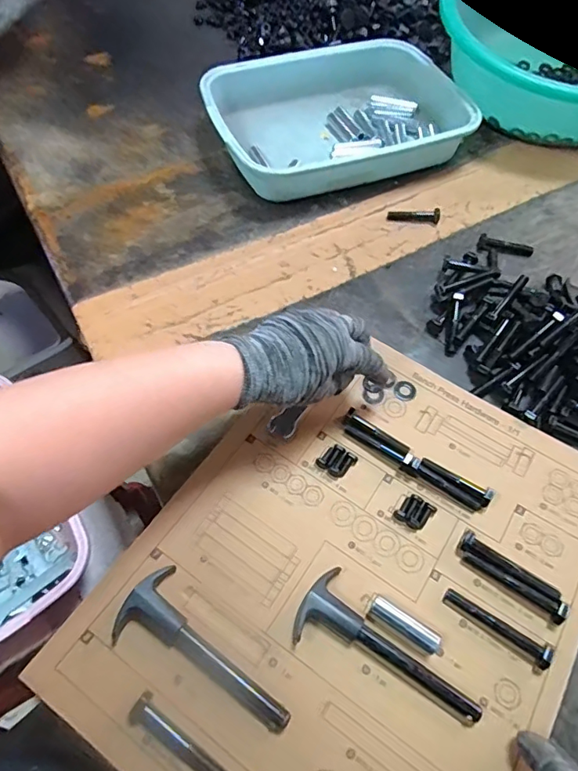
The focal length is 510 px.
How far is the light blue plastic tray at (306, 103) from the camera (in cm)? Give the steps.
Opposite edges: (226, 149), (471, 101)
True span ≈ 32.1 cm
Span in the image = √((471 − 226)² + (149 − 101)²) = 250 px
Depth = focal length × true span ÷ span in the image = 510 × 32.1 ÷ 250 = 65.5 cm
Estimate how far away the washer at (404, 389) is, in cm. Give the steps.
Opposite edges: (393, 391), (416, 391)
True span ≈ 2.1 cm
Span in the image = 416 − 393 = 23 px
Depth = focal length × true span ÷ span in the image = 510 × 2.1 ÷ 23 = 46.6 cm
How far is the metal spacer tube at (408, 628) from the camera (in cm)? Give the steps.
Opposite edges: (369, 603), (442, 649)
True span ≈ 6.0 cm
Span in the image = √((442 − 369)² + (649 − 603)²) = 86 px
Depth = focal length × true span ÷ span in the image = 510 × 6.0 ÷ 86 = 35.6 cm
